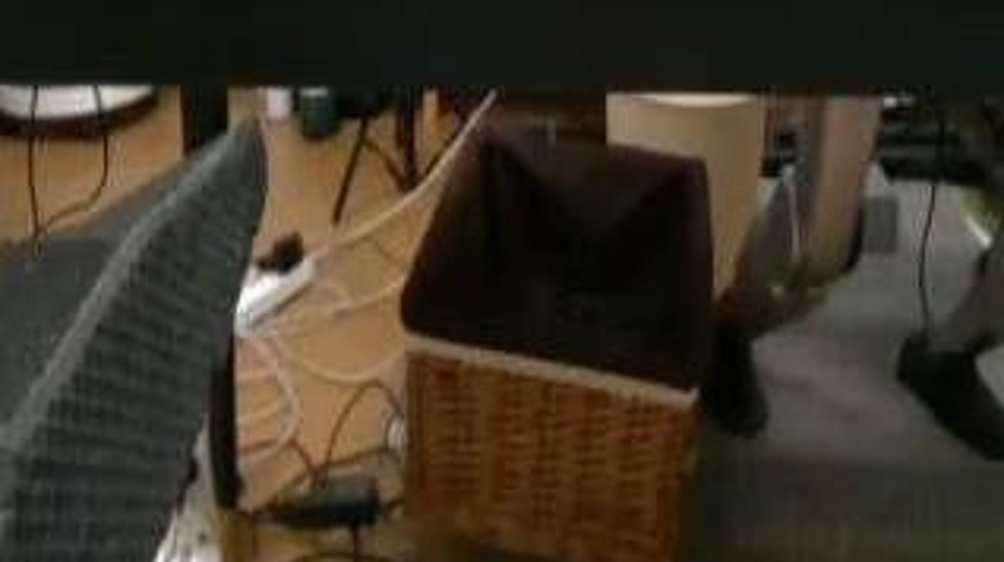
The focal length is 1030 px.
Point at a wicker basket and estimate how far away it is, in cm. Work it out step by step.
Position in the image: (538, 459)
Edge pixels: (411, 434), (684, 489)
Size in pixels = sqrt((684 - 411)**2 + (489 - 434)**2) = 278 px
Physical size ~ 28.9 cm
Depth = focal length * physical size / size in pixels = 1030 * 28.9 / 278 = 107.1 cm
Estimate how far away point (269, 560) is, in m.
1.291
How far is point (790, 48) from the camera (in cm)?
27.1
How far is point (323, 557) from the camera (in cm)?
130.0
